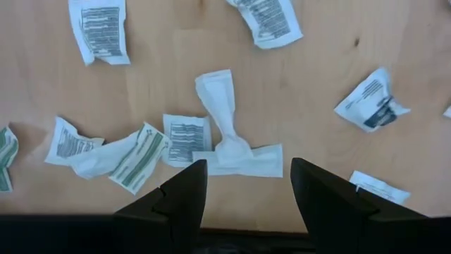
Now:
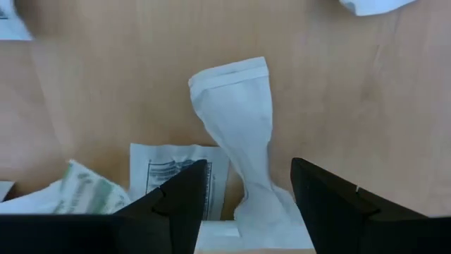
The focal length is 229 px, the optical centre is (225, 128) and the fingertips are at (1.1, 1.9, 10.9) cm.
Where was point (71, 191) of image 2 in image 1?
[142, 138]
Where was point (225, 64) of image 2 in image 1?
[212, 72]
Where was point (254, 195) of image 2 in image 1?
[227, 141]
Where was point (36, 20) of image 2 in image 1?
[131, 55]
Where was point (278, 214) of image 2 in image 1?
[240, 152]
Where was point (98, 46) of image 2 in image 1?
[156, 65]
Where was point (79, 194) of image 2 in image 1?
[145, 140]
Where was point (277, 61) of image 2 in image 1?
[235, 69]
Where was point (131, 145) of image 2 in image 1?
[163, 115]
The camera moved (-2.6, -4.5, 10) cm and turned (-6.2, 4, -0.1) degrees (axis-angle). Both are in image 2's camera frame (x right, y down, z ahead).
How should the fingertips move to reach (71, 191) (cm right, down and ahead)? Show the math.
Match in image 1: (142, 138)
Lens distortion: small
Corrected for the turn = (142, 138) rotated by (6.2, -4, 0.1) degrees = (123, 113)
Parallax in y = 113 - 191 = -78 px
Pixels from centre = 113 - 128 = -15 px
Depth = (focal length * move down - pixels from centre * move ahead) / parallax = (229 * (-4.5) - (-15) * 10) / (-78) = (-1030.5 - (-150)) / (-78) = -880.5 / (-78) = 11.3 cm
Right of the camera = (x - centre x) * depth / focal length = (71 - 225) * 11.3 / 229 = -7.6 cm
Down from the camera = (y - centre y) * depth / focal length = (191 - 128) * 11.3 / 229 = 3.1 cm
Offset = (right, down, depth) - fingertips = (-7.6, 3.1, 11.3) - (1.1, 1.9, 10.9) = (-8.7, 1.2, 0.4) cm
Is that point where the fingertips would close? no
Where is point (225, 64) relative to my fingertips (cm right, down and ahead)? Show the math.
Match in image 1: (212, 72)
Lens distortion: small
Corrected for the turn = (212, 72) rotated by (6.2, -4, 0.1) degrees = (195, 44)
Parallax in x = 195 - 225 = -30 px
Pixels from centre = 195 - 225 = -30 px
Depth = (focal length * move right - pixels from centre * move ahead) / parallax = (229 * (-2.6) - (-30) * 10) / (-30) = (-595.4 - (-300)) / (-30) = -295.4 / (-30) = 9.8 cm
Right of the camera = (x - centre x) * depth / focal length = (225 - 225) * 9.8 / 229 = 0.0 cm
Down from the camera = (y - centre y) * depth / focal length = (64 - 128) * 9.8 / 229 = -2.7 cm
Offset = (right, down, depth) - fingertips = (0.0, -2.7, 9.8) - (1.1, 1.9, 10.9) = (-1.1, -4.6, -1.1) cm
Is that point where the fingertips would close? no
